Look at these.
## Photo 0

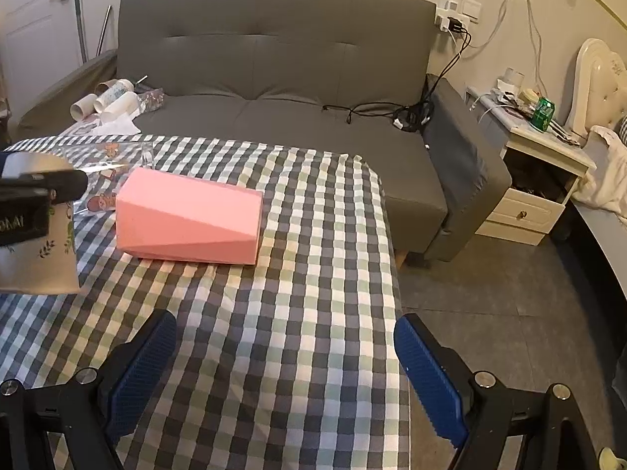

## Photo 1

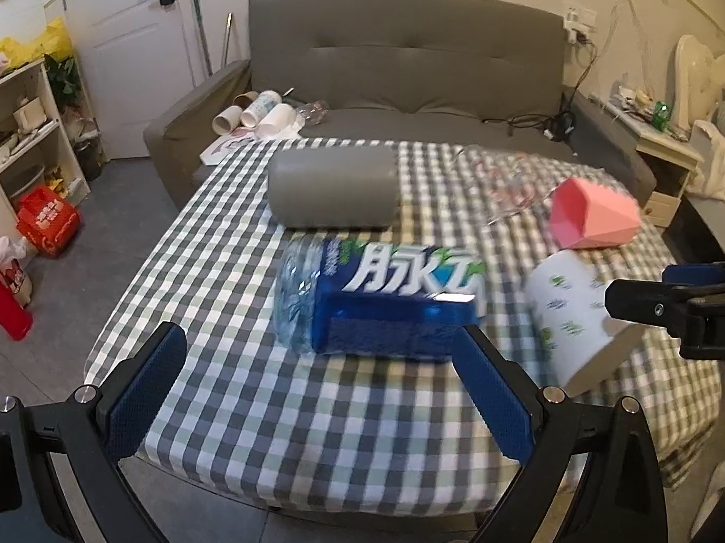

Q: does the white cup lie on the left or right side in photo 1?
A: right
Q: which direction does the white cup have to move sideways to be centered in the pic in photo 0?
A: right
